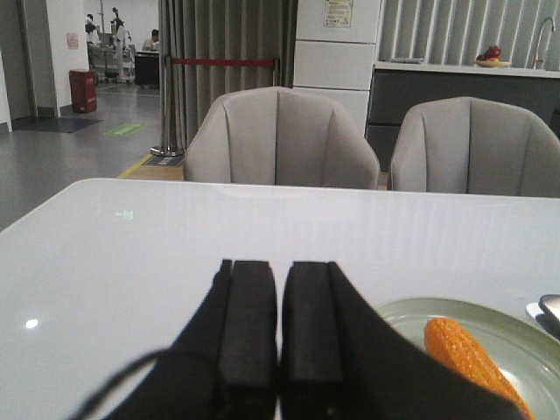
What is the distance between the camera and point (514,171)? No need to be exact.

114 cm

What is the distance between the camera and the corn at (469,359)? No need to be exact.

34 cm

What is the distance between the camera and point (536,174)? No need to be exact.

110 cm

What is the distance between the camera and point (42,358)? No need to be exact.

39 cm

What is the distance between the camera and point (318,179)? No need to be exact.

113 cm

What is the distance between the camera and point (133,305)? No need to be exact.

47 cm

From where this photo was taken, how far away is point (290,134)? No need to be exact.

115 cm

